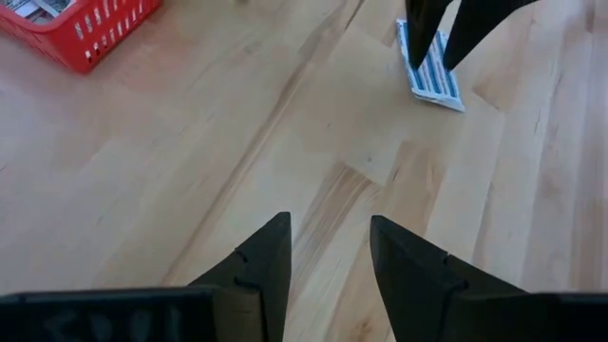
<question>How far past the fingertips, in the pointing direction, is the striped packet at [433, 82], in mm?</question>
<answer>Still 193 millimetres.</answer>
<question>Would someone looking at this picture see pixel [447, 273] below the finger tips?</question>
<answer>Yes.</answer>
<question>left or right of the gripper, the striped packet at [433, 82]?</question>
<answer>Confirmed: right.</answer>
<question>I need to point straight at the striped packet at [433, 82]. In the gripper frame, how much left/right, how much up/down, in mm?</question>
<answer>Move 104 millimetres right and 39 millimetres up.</answer>
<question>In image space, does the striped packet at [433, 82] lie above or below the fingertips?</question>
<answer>In the picture, the striped packet at [433, 82] is above the fingertips.</answer>
